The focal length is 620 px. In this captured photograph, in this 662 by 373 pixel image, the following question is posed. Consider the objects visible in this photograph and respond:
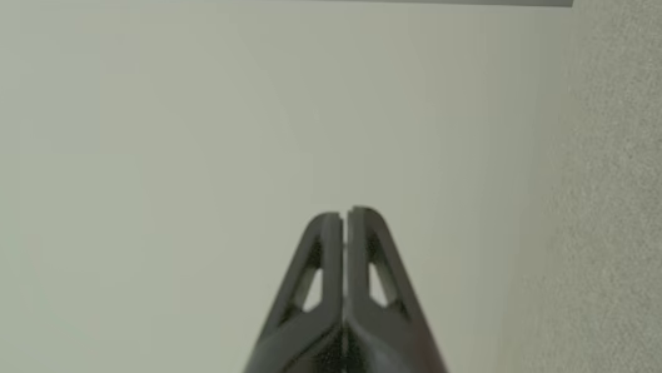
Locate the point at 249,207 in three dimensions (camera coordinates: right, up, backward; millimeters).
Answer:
(-109, -28, -820)

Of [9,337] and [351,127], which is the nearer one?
[351,127]

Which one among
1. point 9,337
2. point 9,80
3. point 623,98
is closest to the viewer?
point 623,98

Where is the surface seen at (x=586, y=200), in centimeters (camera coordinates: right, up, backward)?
(14.1, -0.8, -34.0)

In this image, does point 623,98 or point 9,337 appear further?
point 9,337

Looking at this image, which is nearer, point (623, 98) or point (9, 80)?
point (623, 98)

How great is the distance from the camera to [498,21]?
2.284 feet

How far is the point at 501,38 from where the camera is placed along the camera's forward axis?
2.321 ft

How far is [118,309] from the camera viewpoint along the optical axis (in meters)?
0.900

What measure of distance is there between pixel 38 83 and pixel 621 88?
0.639 meters

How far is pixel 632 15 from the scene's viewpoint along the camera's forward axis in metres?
0.294

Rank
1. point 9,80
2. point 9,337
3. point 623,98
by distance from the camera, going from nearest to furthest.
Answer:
point 623,98, point 9,80, point 9,337

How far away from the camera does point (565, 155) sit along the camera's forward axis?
15.04 inches

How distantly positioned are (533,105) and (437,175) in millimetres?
149

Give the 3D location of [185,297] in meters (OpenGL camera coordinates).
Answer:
(-0.211, -0.161, -0.898)

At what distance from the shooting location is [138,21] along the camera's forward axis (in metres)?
0.685

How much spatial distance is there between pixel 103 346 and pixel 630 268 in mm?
839

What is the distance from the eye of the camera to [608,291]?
304mm

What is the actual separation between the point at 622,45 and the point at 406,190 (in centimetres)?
51.8

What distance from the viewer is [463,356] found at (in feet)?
3.183

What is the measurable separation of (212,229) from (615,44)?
62.1cm

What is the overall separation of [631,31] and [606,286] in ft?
0.412

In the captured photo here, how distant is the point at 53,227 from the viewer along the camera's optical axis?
32.22 inches
